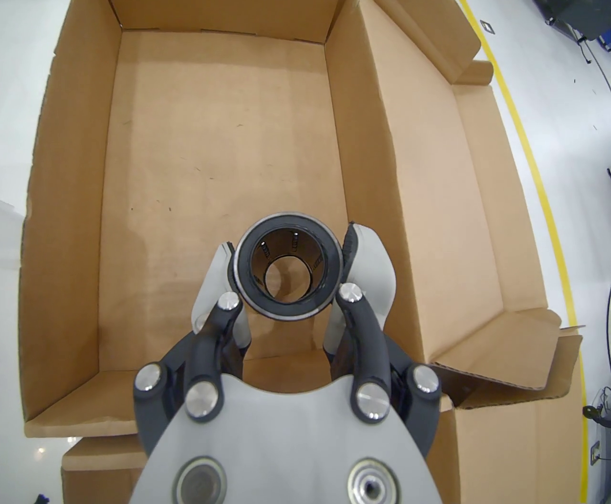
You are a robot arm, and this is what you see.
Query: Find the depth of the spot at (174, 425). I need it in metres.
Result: Looks like 0.053 metres.
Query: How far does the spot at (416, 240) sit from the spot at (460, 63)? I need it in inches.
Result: 11.4 inches or so.
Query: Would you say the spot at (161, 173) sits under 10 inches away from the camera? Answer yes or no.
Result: yes
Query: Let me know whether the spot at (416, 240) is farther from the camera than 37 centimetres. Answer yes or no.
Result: no
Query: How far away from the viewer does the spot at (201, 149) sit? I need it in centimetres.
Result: Around 19.6 centimetres.
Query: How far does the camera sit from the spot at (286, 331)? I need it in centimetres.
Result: Its depth is about 18.4 centimetres.
